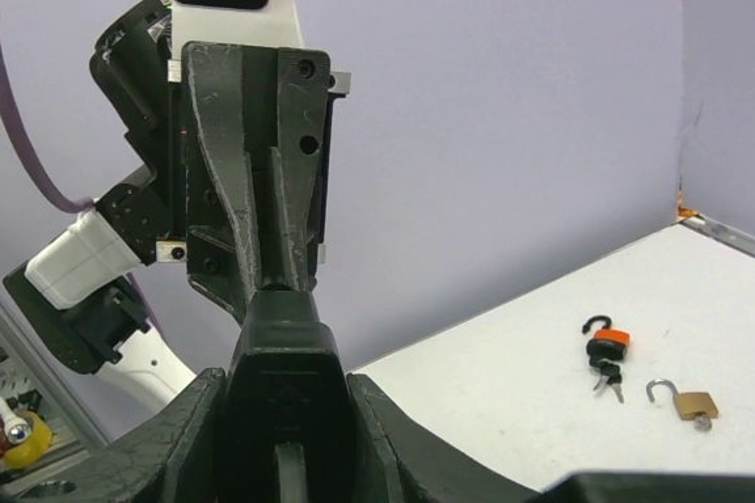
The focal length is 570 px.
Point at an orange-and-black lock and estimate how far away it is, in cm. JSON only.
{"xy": [607, 347], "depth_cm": 74.6}
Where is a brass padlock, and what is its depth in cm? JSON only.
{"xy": [695, 406], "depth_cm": 64.8}
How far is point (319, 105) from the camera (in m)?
0.230
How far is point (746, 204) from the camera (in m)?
0.834
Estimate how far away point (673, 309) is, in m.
0.782
